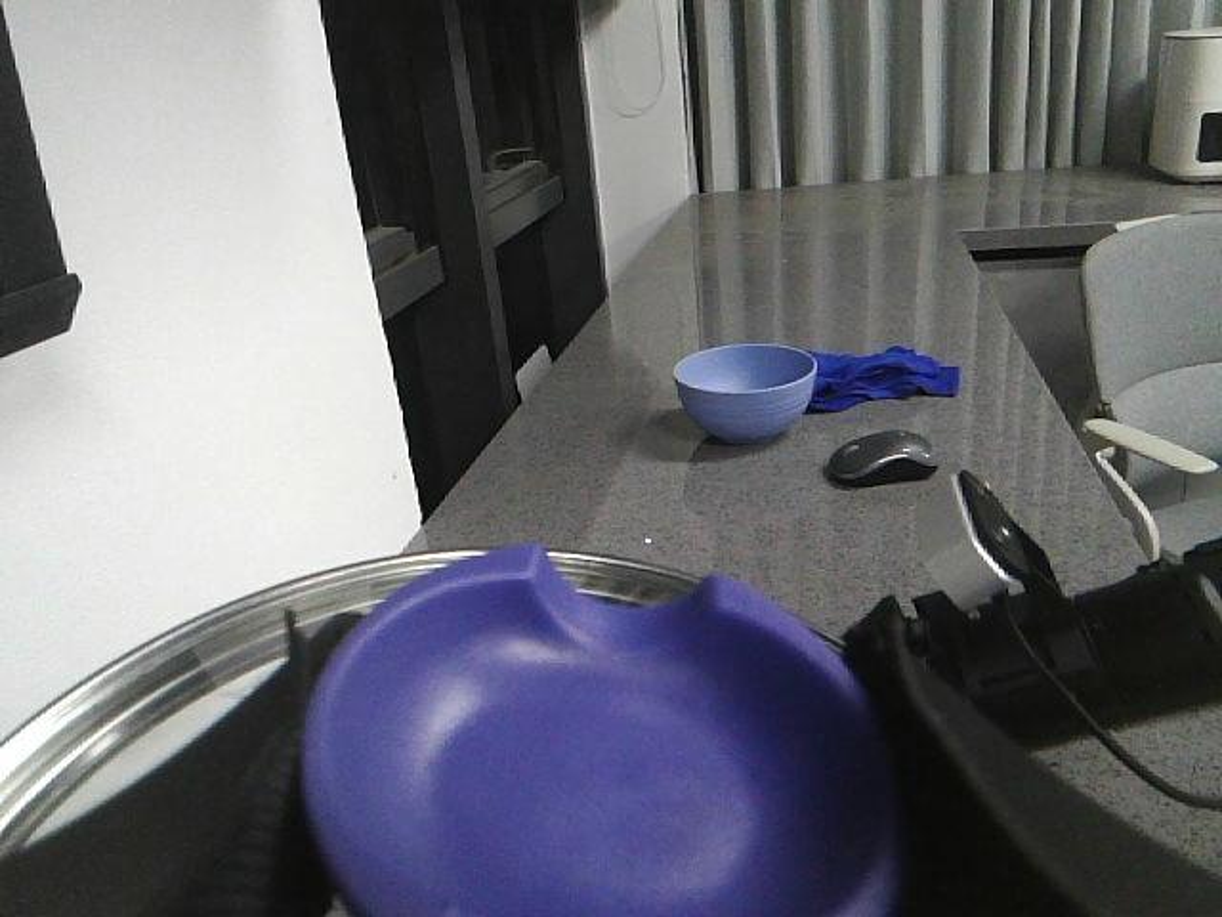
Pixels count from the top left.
(1) Before the grasp: does the computer mouse at pixel 888,457 fit within a 35 mm grip aperture? (Y/N)
Solution: N
(2) Before the grasp: does the ribbed light-blue cup at pixel 766,400 fit within a 200 mm grip aperture? (Y/N)
Solution: Y
(3) wondering how long the computer mouse at pixel 888,457 is
Give it in mm. Digits only.
Solution: 93
(4) How far apart are the blue cloth at pixel 850,381 and the computer mouse at pixel 888,457 in real space, point to point? Give it in mm. Digits only.
Solution: 208
